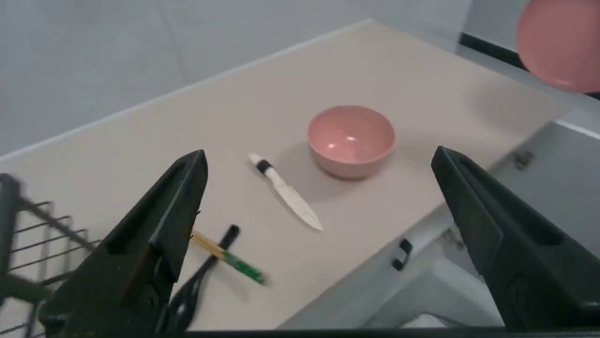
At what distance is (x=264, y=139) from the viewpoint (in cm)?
62.9

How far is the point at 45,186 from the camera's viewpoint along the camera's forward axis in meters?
0.557

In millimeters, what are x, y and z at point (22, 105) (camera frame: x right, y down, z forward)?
(-545, -133, 604)

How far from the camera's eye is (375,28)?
978mm

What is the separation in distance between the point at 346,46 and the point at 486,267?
2.987ft

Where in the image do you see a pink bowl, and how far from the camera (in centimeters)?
(351, 140), 59.1 centimeters

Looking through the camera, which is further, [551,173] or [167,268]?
[551,173]

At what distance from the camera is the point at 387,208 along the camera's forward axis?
0.504 metres

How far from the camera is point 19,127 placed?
62.4 centimetres

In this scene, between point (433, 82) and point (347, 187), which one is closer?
point (347, 187)

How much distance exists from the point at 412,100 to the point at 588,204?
451mm

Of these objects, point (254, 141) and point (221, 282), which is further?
point (254, 141)

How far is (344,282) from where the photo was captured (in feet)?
1.436

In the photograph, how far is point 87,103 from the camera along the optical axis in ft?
2.195

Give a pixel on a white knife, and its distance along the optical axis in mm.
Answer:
[286,192], 520 mm

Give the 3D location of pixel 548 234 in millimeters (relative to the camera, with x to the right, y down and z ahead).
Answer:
(66, 16, 80)

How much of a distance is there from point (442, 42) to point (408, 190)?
1088 millimetres

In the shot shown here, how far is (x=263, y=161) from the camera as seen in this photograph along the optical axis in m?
0.559

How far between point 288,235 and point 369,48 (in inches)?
26.38
